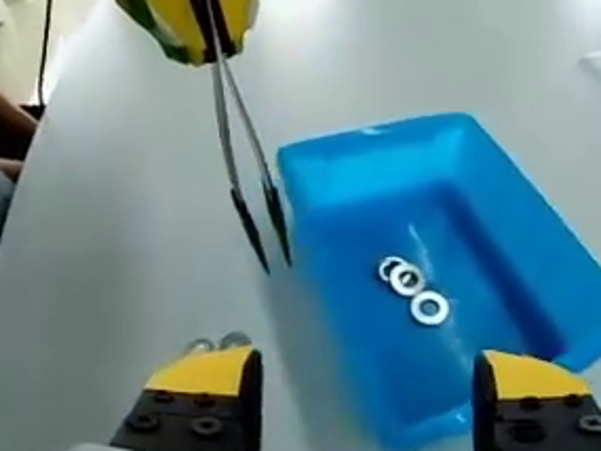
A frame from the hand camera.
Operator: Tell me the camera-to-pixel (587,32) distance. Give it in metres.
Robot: 0.450 metres
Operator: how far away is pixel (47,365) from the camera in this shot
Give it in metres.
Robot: 0.214 metres
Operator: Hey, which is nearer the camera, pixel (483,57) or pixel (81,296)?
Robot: pixel (81,296)
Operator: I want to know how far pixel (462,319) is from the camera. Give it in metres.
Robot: 0.220 metres
